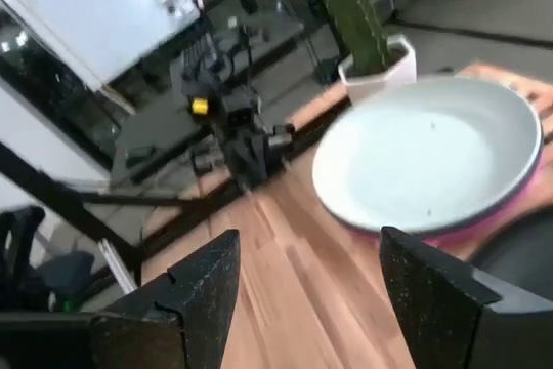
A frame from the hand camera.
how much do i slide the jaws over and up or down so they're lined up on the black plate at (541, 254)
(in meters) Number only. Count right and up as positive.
(0.159, -0.062)
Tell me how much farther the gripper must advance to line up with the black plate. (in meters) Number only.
0.090
